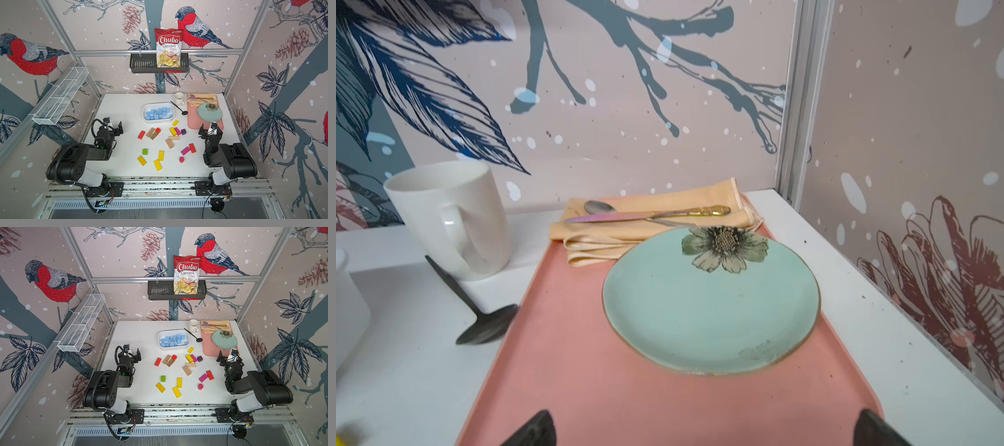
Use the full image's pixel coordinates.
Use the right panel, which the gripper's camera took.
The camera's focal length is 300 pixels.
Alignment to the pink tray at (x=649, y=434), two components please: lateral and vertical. left 3.7 cm / down 9.8 cm
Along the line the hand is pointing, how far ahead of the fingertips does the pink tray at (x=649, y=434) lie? 6.3 cm
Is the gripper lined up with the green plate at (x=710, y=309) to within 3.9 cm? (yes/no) no
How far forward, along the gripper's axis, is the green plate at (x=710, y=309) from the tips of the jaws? 16.3 cm
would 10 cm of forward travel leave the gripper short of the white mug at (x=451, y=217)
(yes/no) yes
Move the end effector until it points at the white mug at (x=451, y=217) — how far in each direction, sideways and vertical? left 21.6 cm / up 0.2 cm
